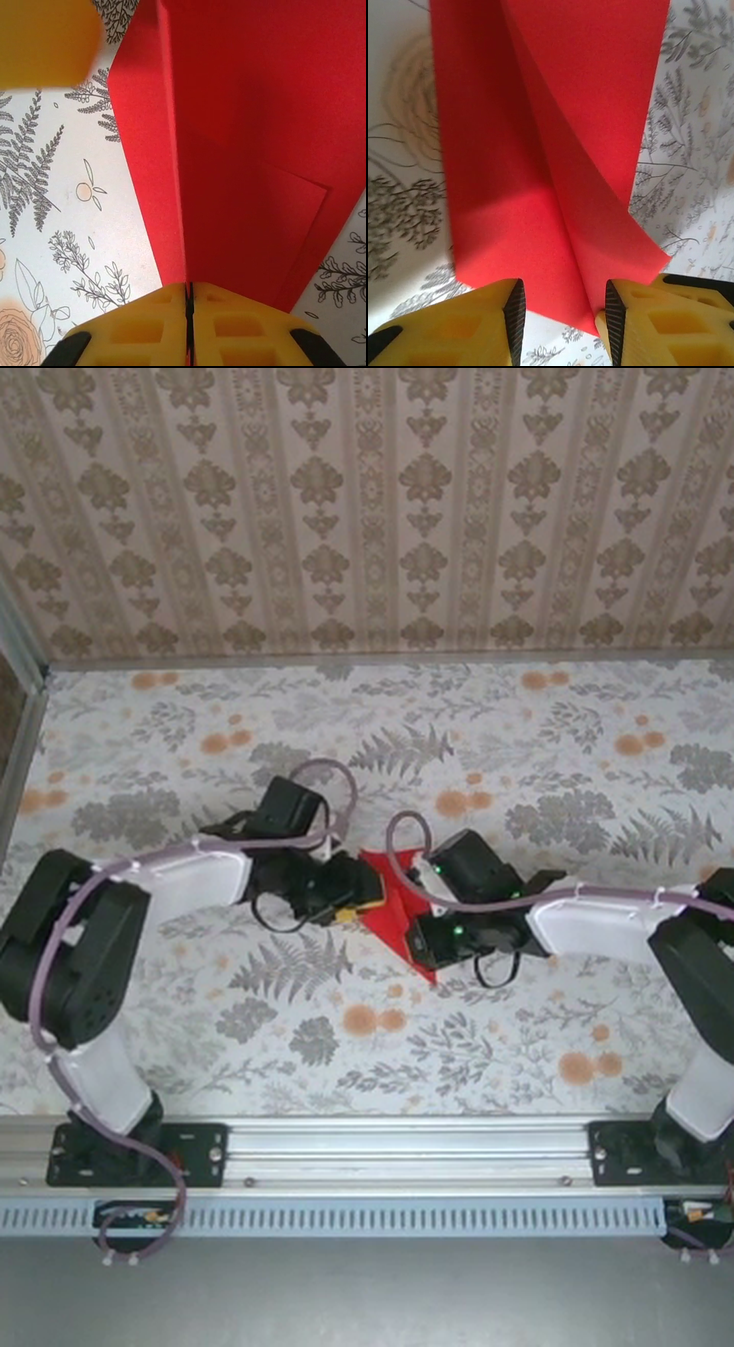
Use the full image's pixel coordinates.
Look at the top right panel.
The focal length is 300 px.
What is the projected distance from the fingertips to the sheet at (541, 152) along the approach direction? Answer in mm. Roughly 36 millimeters
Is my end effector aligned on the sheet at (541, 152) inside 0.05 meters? Yes
